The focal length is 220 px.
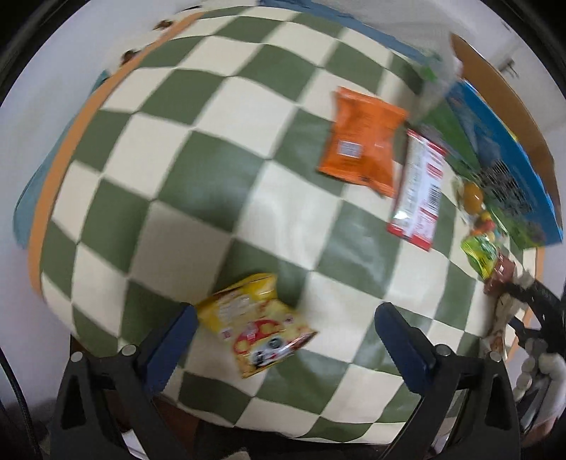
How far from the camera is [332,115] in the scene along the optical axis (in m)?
0.177

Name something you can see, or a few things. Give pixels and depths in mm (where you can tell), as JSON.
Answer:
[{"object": "cardboard box", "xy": [502, 152]}, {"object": "green-and-cream checked cloth", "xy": [198, 170], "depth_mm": 153}, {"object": "jelly cup", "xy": [472, 196]}, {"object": "yellow snack packet", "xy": [258, 329]}, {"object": "orange packet", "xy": [364, 142], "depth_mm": 169}, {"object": "red-and-white packet", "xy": [421, 191], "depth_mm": 185}]

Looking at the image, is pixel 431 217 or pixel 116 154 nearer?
pixel 116 154

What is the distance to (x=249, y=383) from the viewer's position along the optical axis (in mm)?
149

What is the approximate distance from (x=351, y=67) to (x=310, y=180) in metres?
0.166

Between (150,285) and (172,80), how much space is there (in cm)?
19.3

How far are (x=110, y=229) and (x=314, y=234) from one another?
16.7cm

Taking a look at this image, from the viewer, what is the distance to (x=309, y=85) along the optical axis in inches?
6.92

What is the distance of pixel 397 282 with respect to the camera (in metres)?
0.171

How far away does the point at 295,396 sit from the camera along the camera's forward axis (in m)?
0.151

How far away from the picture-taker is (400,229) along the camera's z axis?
17.6 centimetres

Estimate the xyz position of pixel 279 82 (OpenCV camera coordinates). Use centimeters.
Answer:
(-0.4, -15.0, 17.0)

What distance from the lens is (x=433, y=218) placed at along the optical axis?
0.603ft

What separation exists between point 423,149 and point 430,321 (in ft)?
0.608

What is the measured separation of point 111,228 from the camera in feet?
0.450

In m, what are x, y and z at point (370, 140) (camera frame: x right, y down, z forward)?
(0.078, -0.088, 0.169)
